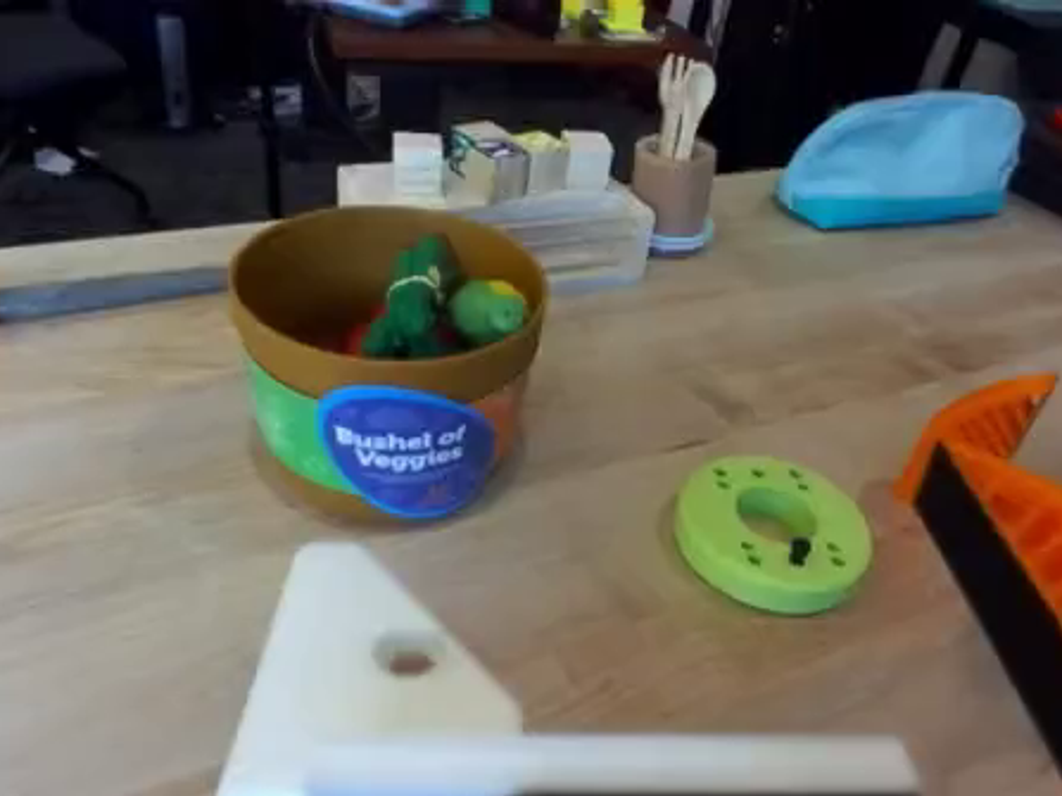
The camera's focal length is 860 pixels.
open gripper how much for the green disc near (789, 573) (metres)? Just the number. 0.086
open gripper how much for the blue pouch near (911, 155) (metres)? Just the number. 0.099
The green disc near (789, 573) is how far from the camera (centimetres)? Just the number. 37.0
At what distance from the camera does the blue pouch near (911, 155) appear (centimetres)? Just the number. 70.5
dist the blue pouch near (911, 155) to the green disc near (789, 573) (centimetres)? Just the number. 48.6
